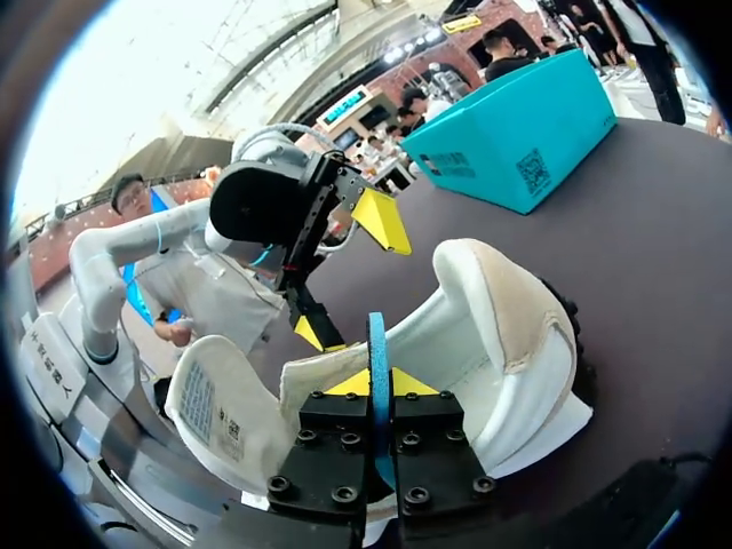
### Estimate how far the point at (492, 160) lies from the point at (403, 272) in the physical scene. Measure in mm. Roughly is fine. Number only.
209

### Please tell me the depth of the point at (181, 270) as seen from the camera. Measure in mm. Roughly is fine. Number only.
684

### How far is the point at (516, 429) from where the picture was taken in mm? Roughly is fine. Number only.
66

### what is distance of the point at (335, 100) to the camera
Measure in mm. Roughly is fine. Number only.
5345

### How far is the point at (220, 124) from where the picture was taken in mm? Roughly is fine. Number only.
4211

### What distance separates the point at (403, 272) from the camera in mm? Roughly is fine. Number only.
368

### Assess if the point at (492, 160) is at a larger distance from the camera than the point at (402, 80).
nope

